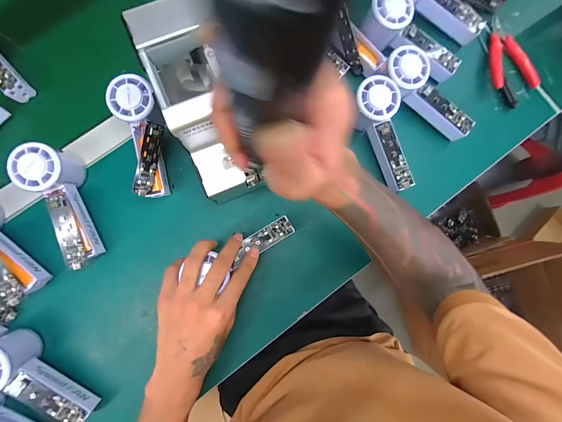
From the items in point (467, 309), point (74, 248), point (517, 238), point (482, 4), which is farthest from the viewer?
point (517, 238)

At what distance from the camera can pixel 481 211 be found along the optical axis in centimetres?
90.6

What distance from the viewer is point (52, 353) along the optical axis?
0.36m

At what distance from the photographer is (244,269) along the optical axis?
1.050ft

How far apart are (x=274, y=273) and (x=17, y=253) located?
0.33m

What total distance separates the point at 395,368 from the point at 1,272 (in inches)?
18.70

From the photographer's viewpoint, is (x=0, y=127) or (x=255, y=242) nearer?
(x=255, y=242)

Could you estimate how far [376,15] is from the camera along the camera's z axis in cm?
36.0

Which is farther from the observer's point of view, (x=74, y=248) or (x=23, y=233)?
(x=23, y=233)

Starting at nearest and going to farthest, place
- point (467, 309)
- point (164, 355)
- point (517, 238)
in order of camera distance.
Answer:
1. point (467, 309)
2. point (164, 355)
3. point (517, 238)

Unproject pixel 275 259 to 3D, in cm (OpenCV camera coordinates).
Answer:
(-0.8, 6.9, 38.1)

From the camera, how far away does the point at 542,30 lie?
470 mm

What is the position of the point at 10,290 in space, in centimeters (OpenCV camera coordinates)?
(-32.5, 9.6, 32.4)

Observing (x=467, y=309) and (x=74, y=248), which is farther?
(x=74, y=248)

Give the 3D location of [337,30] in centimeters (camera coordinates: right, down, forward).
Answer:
(7.8, -24.8, 37.1)

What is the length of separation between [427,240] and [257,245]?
190 mm

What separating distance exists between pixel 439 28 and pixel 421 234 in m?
0.35

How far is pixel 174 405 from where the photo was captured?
0.28 m

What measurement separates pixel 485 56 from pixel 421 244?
0.37 m

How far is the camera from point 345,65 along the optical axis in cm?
37.8

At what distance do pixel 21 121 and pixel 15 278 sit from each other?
0.745 ft

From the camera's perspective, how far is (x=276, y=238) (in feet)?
1.14

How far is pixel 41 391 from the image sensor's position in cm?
31.7
